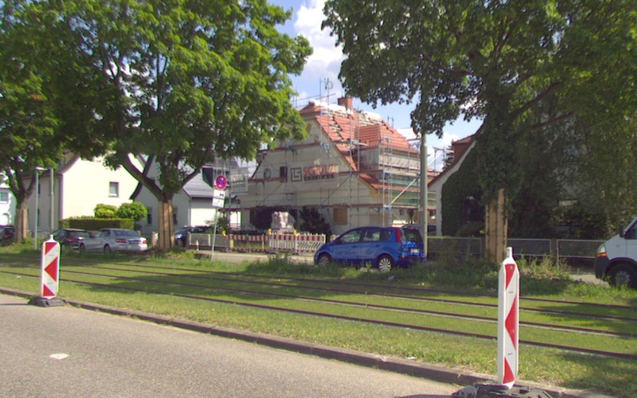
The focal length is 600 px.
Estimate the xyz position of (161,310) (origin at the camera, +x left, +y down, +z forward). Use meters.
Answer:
(2.64, 1.84, 10.44)

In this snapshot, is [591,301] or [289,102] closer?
[591,301]

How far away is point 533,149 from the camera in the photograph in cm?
2218

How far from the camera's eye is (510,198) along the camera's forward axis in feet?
53.4

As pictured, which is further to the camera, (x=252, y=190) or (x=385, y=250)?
(x=252, y=190)

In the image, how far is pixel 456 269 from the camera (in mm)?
16452

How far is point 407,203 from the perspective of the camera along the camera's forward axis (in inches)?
1503

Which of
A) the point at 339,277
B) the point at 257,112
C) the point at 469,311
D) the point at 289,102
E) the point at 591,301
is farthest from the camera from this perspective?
the point at 289,102

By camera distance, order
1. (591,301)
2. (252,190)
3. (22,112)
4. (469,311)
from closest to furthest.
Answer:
(469,311), (591,301), (22,112), (252,190)

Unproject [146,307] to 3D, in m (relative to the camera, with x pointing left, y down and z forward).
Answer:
(2.96, 1.83, 10.64)

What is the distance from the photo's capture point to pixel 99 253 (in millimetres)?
31988

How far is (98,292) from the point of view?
14.1 meters

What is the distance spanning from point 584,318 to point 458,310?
2.14 metres

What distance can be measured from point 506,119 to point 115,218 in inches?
1555

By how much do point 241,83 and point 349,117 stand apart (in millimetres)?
21325

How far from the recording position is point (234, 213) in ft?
149

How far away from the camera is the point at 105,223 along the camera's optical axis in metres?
48.3

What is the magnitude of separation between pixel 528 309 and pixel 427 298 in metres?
2.59

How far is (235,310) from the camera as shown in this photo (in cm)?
1100

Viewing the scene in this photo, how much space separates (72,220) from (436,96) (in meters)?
45.1

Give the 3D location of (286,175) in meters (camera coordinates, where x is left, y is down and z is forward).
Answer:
(2.14, -1.56, 40.92)

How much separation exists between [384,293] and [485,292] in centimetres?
231

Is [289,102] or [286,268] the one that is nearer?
[286,268]
